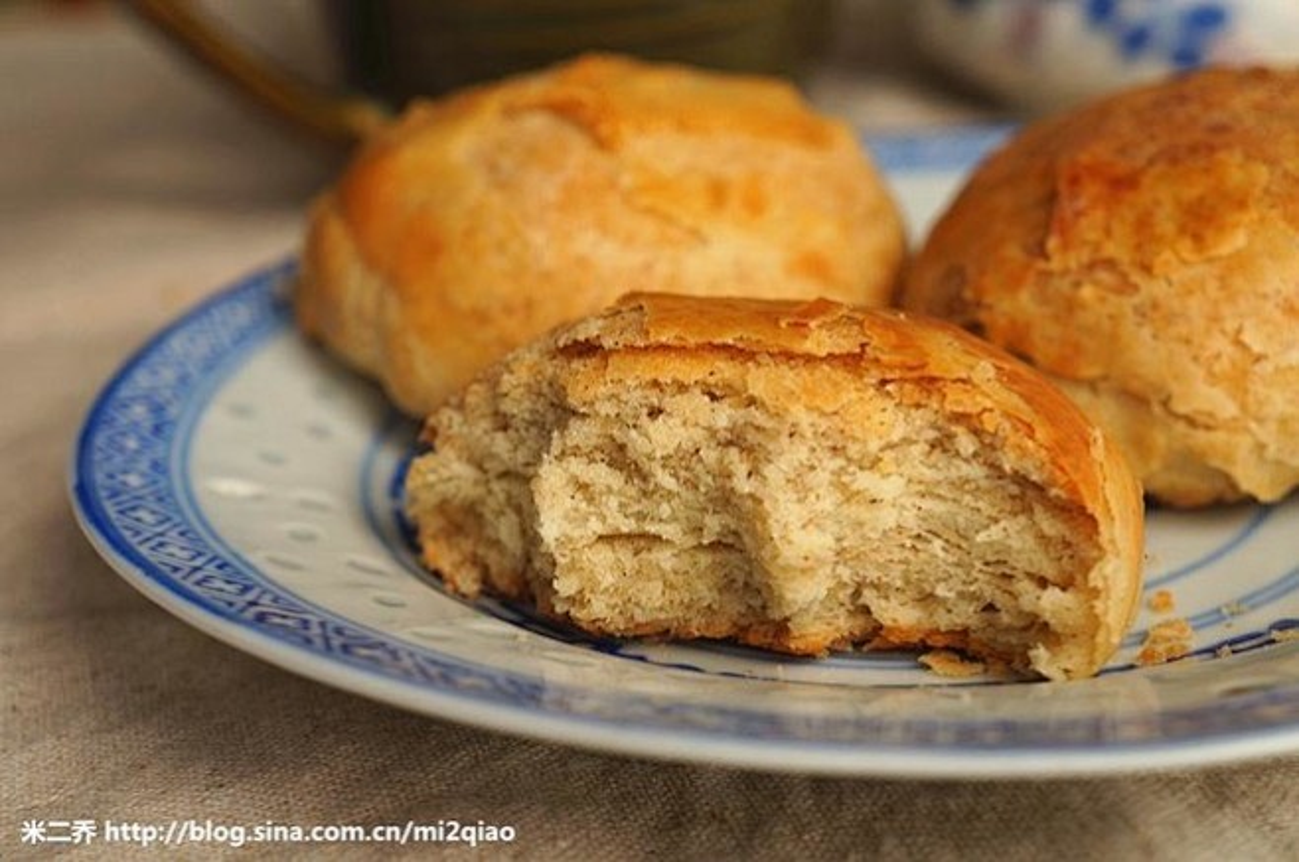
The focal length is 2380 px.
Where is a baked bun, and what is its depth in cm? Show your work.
Position in the image: (786, 484)
Edge pixels: (425, 454), (1142, 519)
Apparent span = √((1142 − 425)² + (519 − 454)²) = 720 px
Physical span ≈ 6.8 cm
Depth = focal length × physical span ÷ apparent span = 2380 × 6.8 ÷ 720 = 22.5 cm
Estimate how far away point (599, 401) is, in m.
0.227
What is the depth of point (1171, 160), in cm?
25.1
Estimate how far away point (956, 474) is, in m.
0.221
